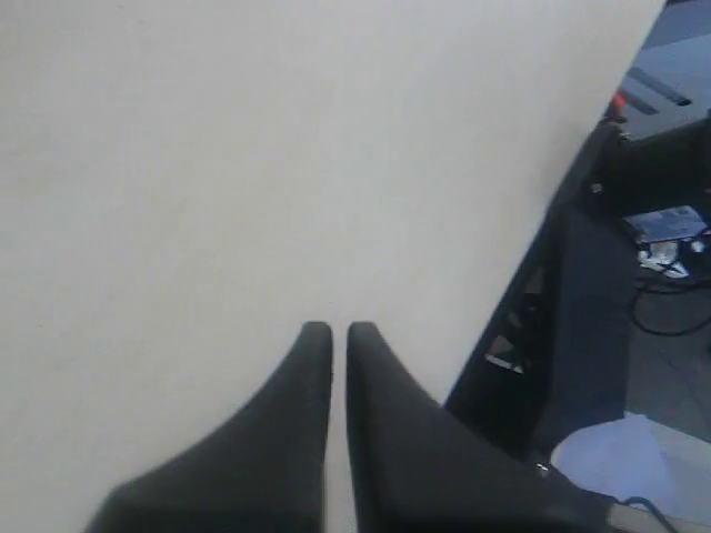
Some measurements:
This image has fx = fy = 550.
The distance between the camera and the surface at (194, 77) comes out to 36.4 centimeters.
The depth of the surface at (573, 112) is 51.2 centimeters.
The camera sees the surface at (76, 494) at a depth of 29.7 centimeters.
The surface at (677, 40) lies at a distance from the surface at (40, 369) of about 127.9 centimeters.
